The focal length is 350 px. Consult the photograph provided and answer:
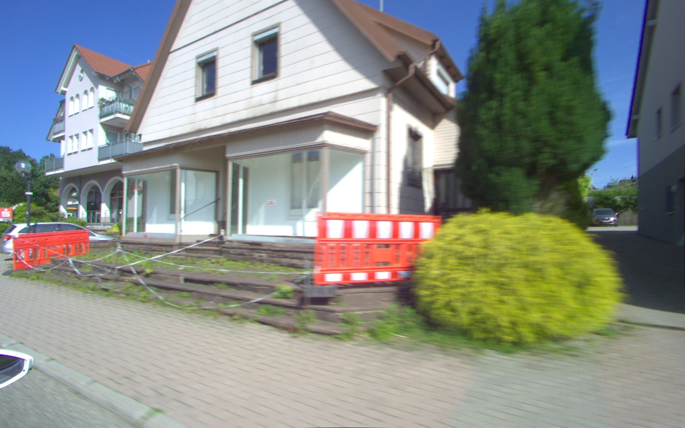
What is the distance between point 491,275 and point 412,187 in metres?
5.08

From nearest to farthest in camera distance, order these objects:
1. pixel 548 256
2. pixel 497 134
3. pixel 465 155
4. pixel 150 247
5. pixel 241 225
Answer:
pixel 548 256 < pixel 497 134 < pixel 465 155 < pixel 241 225 < pixel 150 247

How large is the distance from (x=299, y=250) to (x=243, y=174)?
3288 mm

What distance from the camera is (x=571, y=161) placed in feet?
17.5

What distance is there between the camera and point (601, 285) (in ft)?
12.7

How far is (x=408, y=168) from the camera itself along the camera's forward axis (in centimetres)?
884

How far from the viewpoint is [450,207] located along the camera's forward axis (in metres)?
10.1

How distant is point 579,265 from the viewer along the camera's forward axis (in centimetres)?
385

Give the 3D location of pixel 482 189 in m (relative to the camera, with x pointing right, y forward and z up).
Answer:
(2.45, 6.14, 0.53)

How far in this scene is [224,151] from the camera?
10.4 meters

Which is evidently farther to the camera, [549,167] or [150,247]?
[150,247]

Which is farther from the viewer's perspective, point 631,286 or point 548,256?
point 631,286

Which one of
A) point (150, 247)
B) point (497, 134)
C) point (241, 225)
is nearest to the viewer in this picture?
point (497, 134)

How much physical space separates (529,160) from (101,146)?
27.8 metres

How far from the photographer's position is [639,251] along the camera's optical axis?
1071 centimetres

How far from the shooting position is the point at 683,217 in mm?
11611

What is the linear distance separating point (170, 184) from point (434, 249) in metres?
10.0

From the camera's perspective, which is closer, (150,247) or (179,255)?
(179,255)

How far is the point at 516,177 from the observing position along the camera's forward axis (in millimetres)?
5578

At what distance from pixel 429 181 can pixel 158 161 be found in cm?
791

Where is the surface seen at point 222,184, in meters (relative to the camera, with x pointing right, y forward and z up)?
(-3.54, 10.32, 1.02)

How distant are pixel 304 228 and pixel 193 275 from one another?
277 centimetres

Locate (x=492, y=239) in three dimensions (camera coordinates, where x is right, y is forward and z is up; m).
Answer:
(1.82, 4.28, -0.23)
